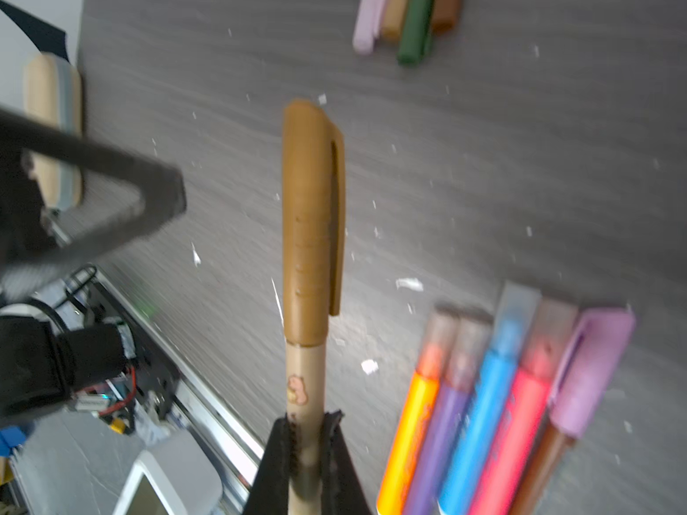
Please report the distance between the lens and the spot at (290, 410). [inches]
Approximately 3.3 inches.

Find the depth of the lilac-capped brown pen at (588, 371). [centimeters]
I'd say 14.6 centimeters.

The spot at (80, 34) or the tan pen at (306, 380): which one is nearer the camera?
Should be the tan pen at (306, 380).

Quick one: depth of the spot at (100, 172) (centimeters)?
Its depth is about 9.1 centimeters.

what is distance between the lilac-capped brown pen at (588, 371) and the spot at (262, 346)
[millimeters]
About 206 millimeters apart.

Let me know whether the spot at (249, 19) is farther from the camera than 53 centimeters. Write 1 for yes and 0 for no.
0

